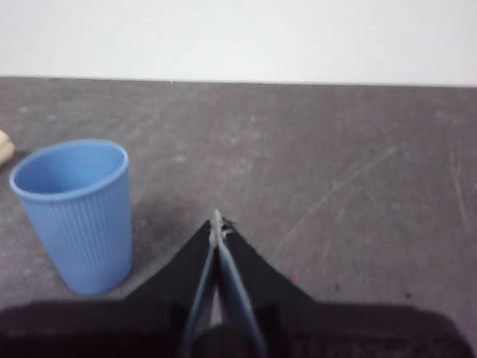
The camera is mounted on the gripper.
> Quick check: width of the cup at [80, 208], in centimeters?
Width-wise, the cup at [80, 208] comes in at 7.1 centimeters.
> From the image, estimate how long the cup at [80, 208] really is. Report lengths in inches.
Judging from the image, the cup at [80, 208] is about 4.8 inches long.
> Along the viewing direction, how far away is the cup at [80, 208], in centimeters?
In this image, the depth of the cup at [80, 208] is roughly 25.5 centimeters.
